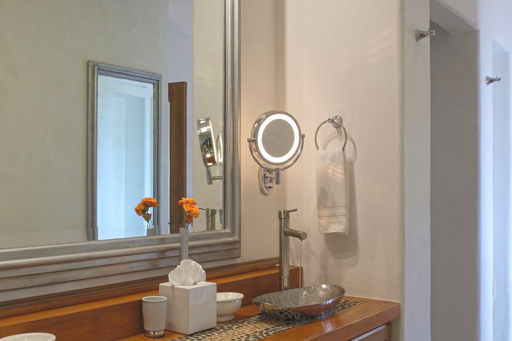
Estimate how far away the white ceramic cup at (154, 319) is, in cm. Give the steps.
Edges: (154, 295), (154, 337)
Real span ≈ 12.7 cm
Apparent span = 337 - 295 = 42 px
Focal length ≈ 560 px
Depth = focal length * real span / apparent span = 560 * 12.7 / 42 = 169.3 cm
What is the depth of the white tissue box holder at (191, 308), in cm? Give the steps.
Edges: (159, 293), (216, 293)
Real span ≈ 17.9 cm
Apparent span = 216 - 159 = 57 px
Depth = focal length * real span / apparent span = 560 * 17.9 / 57 = 175.9 cm
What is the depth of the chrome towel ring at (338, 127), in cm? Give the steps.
Edges: (340, 116), (315, 147)
Real span ≈ 16.2 cm
Apparent span = sqrt((340 - 315)^2 + (147 - 116)^2) = 40 px
Depth = focal length * real span / apparent span = 560 * 16.2 / 40 = 226.8 cm
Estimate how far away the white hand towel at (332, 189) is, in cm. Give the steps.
Edges: (331, 146), (335, 233)
Real span ≈ 34.6 cm
Apparent span = sqrt((335 - 331)^2 + (233 - 146)^2) = 87 px
Depth = focal length * real span / apparent span = 560 * 34.6 / 87 = 222.7 cm
